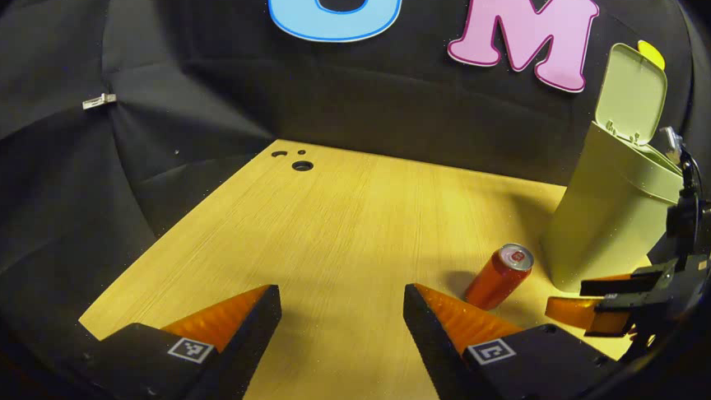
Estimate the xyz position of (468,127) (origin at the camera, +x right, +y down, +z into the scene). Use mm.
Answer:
(280, -192, 579)

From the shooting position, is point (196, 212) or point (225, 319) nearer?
point (225, 319)

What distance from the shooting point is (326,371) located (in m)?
0.246

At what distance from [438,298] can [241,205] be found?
449 mm

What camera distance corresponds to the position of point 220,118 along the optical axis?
2.107 ft

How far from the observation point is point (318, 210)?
509 mm

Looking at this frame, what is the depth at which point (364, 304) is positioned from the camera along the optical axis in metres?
0.341

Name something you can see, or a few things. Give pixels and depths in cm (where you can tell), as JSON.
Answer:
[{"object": "can", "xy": [501, 277], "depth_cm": 27.7}, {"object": "table", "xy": [337, 231], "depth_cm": 46.3}, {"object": "garbage bin", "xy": [601, 215]}]

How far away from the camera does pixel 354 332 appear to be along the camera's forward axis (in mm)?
299

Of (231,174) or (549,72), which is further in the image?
(231,174)

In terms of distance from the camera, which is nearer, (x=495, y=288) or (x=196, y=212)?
(x=495, y=288)

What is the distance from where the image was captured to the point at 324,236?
0.449 m

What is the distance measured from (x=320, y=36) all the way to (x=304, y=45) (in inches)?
1.91

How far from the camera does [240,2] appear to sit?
399 mm

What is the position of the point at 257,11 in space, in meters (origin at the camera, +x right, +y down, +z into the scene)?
(-0.219, -0.479, 0.420)

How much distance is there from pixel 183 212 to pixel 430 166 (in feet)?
2.521

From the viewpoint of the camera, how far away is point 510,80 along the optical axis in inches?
17.93

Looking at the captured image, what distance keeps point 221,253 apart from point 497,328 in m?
0.397
